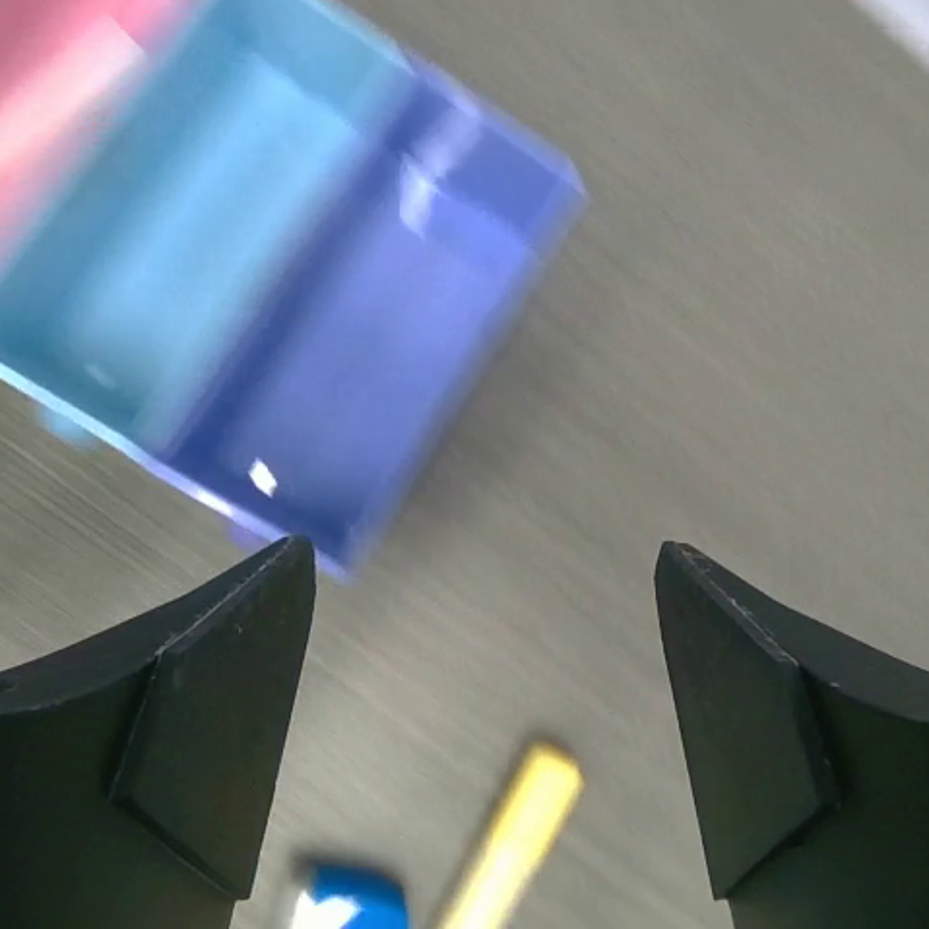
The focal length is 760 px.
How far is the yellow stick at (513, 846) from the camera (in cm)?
32.4
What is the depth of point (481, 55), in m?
0.348
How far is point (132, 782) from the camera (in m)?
0.078
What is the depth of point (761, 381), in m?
0.358
